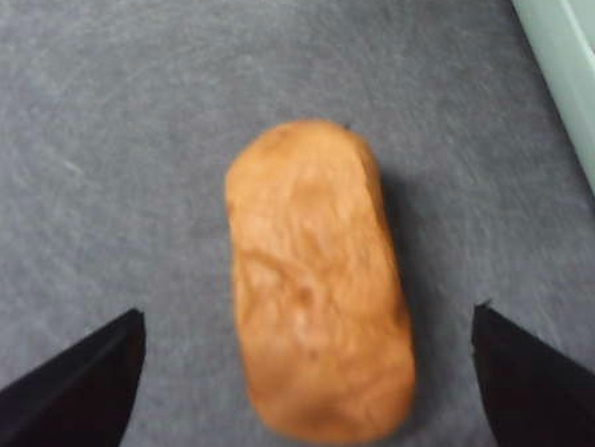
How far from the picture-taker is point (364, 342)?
6.48 inches

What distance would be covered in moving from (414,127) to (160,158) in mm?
94

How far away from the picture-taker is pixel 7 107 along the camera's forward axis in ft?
0.742

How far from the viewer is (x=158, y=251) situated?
0.695ft

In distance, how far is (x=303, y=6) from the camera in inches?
9.26

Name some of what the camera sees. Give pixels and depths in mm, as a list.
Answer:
- grey table (112,66): 230 mm
- potato (318,280): 168 mm

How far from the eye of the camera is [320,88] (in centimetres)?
22.6

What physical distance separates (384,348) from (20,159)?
0.148 m

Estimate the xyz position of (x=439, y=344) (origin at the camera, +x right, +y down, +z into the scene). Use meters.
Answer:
(0.047, 0.040, 0.203)

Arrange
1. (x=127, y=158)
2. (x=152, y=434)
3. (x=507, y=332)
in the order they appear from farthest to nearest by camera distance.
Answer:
(x=127, y=158) > (x=152, y=434) > (x=507, y=332)

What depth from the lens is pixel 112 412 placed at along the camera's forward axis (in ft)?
0.357

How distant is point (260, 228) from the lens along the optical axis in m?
0.173

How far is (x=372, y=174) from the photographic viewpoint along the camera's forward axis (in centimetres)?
17.7

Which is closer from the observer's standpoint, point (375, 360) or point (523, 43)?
point (375, 360)

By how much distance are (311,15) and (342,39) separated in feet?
0.053

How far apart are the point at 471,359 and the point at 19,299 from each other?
0.153 metres

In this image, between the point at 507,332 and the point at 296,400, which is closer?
the point at 507,332

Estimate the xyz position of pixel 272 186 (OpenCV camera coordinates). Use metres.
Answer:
(-0.007, -0.011, 0.175)
